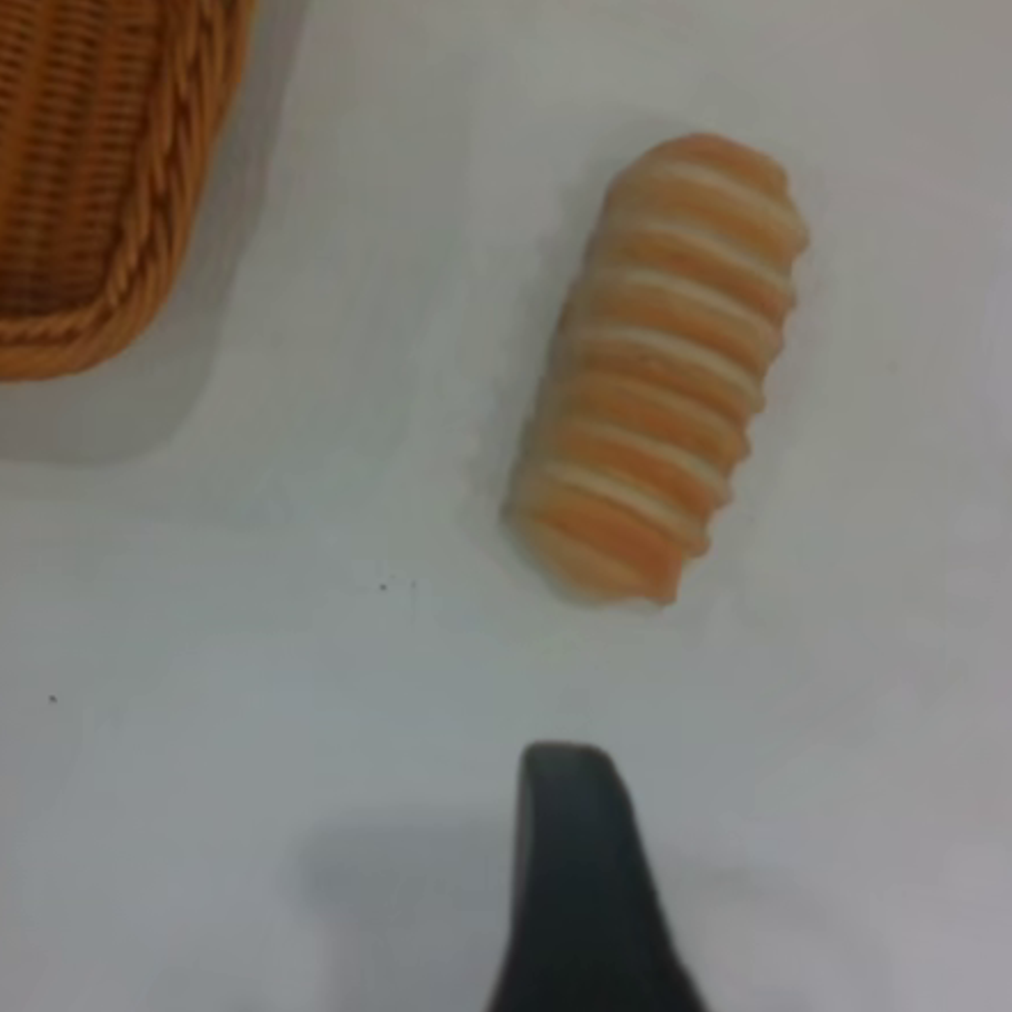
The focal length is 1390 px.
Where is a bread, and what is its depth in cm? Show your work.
Pixel: (657, 375)
Endpoints: (588, 596), (729, 140)
Size in pixels = √((729 − 588)² + (596 − 140)²) = 477 px
Actual size ≈ 14.6 cm
Distance = focal length × actual size ÷ size in pixels = 1390 × 14.6 ÷ 477 = 42.5 cm
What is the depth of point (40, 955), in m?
0.40
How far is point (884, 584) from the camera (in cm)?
42.8
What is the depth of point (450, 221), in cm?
45.0
